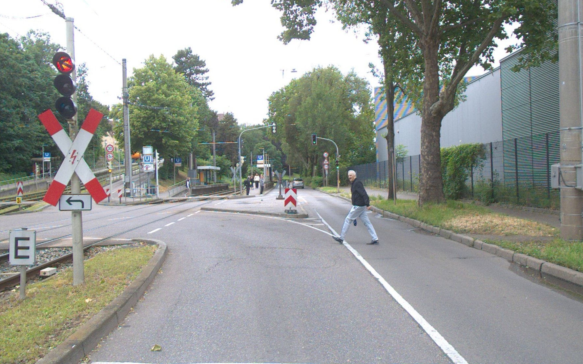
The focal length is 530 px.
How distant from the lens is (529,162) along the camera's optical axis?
19653 mm

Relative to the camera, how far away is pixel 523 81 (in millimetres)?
26404

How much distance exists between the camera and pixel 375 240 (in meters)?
12.8

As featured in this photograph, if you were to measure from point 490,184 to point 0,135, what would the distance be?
193 ft

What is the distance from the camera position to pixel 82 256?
11718 millimetres

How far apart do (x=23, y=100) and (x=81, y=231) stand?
6208 centimetres

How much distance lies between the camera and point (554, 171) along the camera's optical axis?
11200 millimetres

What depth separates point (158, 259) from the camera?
905 centimetres

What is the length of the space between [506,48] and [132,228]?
12.4 m

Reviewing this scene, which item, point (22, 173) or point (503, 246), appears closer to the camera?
point (503, 246)

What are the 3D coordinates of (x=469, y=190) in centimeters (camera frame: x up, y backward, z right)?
(-39, -2663, 897)

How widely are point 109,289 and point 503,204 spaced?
18.7m

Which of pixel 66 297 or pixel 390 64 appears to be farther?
pixel 390 64

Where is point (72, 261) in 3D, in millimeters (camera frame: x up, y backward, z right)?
(-1577, -11101, -4569)

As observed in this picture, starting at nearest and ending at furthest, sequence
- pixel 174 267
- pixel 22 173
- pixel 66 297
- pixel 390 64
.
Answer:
pixel 66 297
pixel 174 267
pixel 390 64
pixel 22 173

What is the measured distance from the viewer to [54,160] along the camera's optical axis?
74.5 m

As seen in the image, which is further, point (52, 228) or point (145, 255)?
point (52, 228)

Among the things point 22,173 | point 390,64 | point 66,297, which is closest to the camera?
point 66,297

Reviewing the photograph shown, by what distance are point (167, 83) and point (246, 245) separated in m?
50.4

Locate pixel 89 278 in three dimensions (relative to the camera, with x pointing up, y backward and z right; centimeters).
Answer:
(-131, -756, -287)

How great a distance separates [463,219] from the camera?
51.1 ft

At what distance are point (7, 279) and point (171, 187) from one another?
52.9 metres

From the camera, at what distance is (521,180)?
23.0 metres
